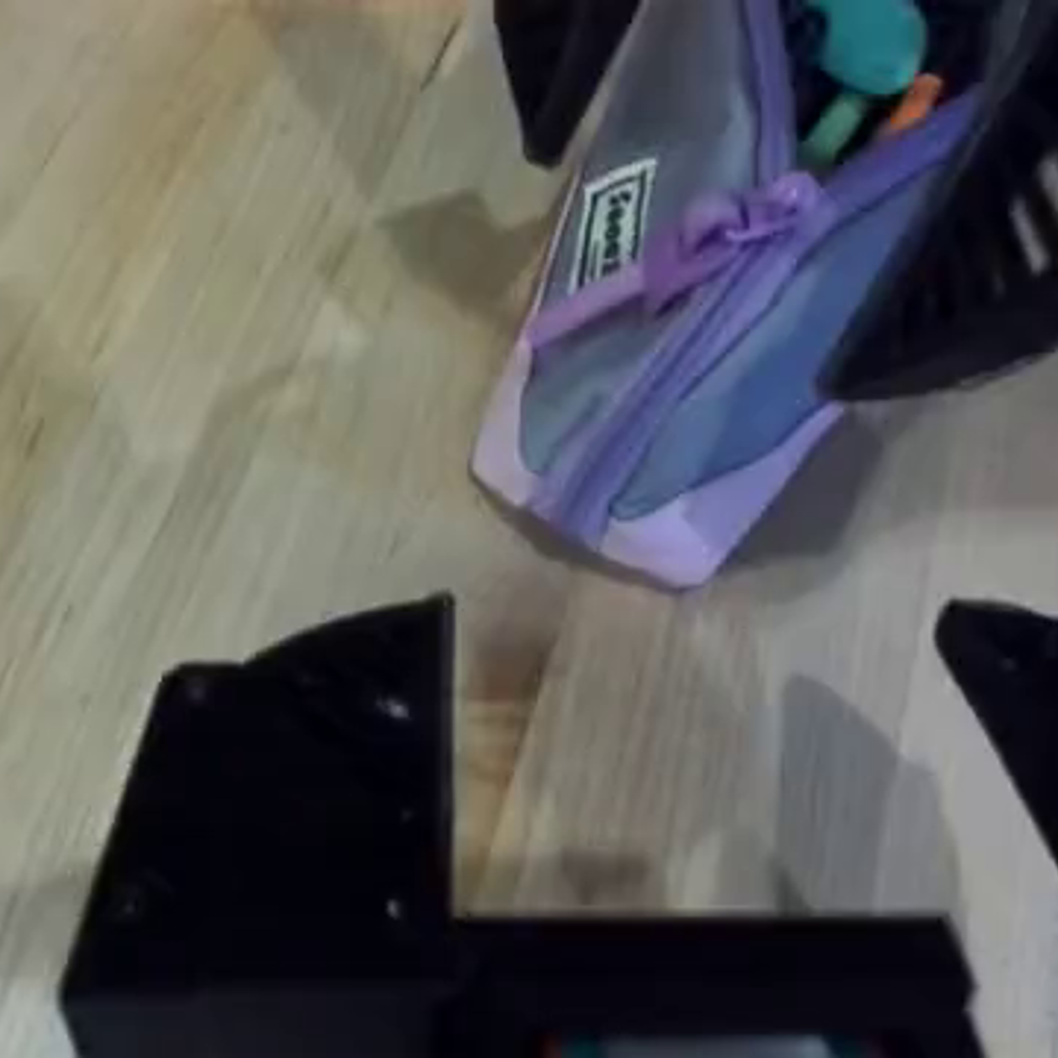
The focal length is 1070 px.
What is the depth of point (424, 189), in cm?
32.1
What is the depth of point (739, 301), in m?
0.222
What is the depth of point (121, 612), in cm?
26.6
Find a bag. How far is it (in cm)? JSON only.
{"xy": [659, 415], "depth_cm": 23.5}
